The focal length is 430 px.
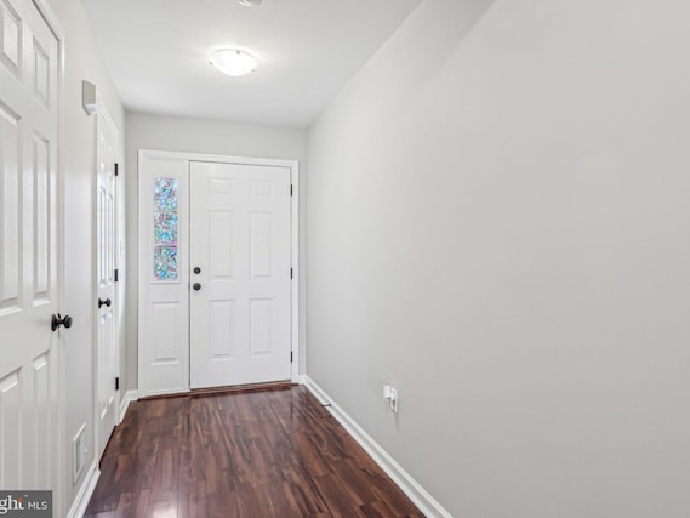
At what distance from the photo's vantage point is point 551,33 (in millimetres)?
1369

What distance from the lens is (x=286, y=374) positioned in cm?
423

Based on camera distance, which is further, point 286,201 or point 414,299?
point 286,201

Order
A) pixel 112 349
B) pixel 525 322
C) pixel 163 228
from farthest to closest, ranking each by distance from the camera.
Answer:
pixel 163 228 > pixel 112 349 > pixel 525 322

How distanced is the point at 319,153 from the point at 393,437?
8.15ft

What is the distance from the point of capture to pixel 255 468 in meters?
2.51

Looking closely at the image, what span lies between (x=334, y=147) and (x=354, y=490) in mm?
2447

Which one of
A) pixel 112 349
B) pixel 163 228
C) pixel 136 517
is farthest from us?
pixel 163 228

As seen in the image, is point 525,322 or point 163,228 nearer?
point 525,322

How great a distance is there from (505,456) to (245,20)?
8.07ft

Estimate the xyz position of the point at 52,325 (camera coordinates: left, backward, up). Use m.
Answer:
(1.14, -1.70, -0.26)

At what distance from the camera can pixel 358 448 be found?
2768 millimetres

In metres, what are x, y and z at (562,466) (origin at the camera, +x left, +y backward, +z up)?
(-0.68, -1.33, -0.65)

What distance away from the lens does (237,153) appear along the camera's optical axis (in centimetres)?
411

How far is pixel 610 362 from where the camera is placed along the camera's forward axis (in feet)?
3.83

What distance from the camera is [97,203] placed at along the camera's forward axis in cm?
255

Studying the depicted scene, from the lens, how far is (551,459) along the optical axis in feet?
4.50

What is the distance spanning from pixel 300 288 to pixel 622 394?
3353 millimetres

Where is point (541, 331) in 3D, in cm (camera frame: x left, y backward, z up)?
(-65, -141, -24)

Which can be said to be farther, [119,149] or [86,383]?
[119,149]

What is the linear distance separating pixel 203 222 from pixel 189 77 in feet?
4.40

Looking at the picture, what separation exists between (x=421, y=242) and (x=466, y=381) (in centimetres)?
71

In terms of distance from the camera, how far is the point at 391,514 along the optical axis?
204 cm
